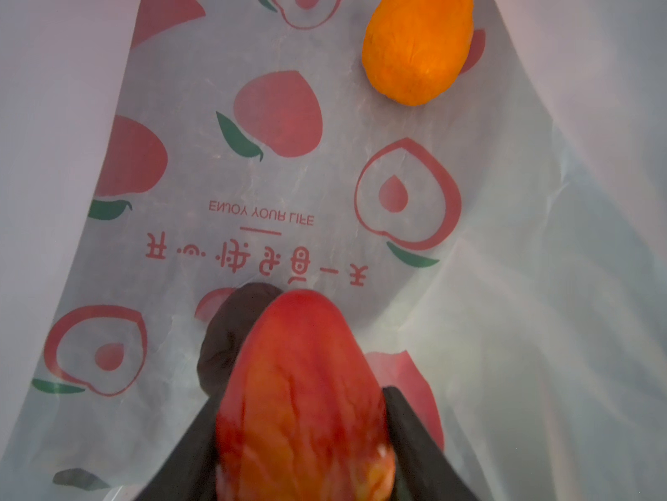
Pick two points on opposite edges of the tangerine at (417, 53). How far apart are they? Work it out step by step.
Actual size ~ 5.6 cm
Endpoints: (362, 53), (469, 53)
Apparent size = 469 - 362 = 107 px
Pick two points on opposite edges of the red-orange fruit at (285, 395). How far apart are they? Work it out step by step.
Actual size ~ 4.5 cm
Endpoints: (224, 395), (382, 395)
Apparent size = 382 - 224 = 158 px
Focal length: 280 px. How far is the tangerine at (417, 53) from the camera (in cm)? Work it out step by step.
Distance = focal length * actual size / apparent size = 280 * 5.6 / 107 = 14.7 cm
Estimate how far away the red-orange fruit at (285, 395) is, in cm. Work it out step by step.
Distance = focal length * actual size / apparent size = 280 * 4.5 / 158 = 8.0 cm
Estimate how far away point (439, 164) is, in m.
0.18
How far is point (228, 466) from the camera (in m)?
0.07
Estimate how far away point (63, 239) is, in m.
0.18
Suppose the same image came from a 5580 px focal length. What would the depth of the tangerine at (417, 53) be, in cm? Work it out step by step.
Distance = focal length * actual size / apparent size = 5580 * 5.6 / 107 = 292.0 cm
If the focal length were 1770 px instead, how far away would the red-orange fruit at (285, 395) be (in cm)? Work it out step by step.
Distance = focal length * actual size / apparent size = 1770 * 4.5 / 158 = 50.4 cm
